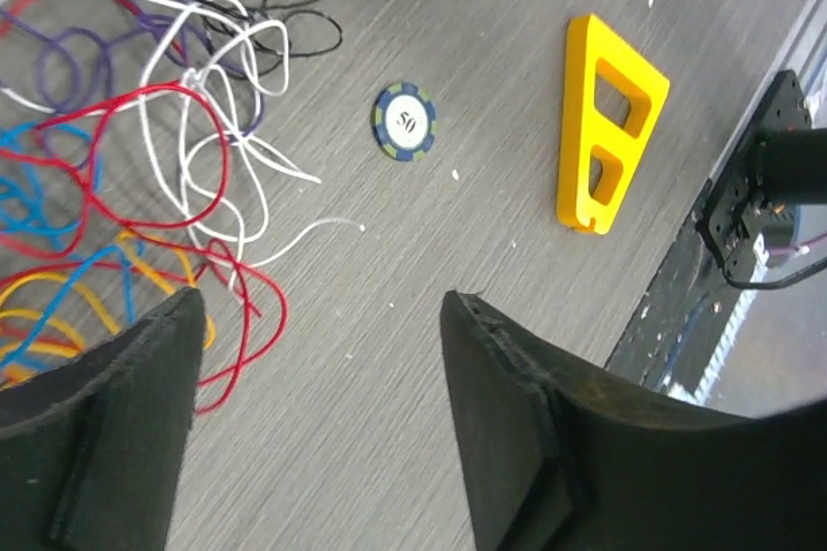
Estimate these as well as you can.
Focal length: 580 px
right or left: where does the yellow plastic triangle at <597, 54> have to go to get to the poker chip at <403, 108>? Left.
If the gripper moves 7 centimeters straight forward, do its fingertips undershoot the position level with the poker chip at <403, 108>? Yes or no? Yes.
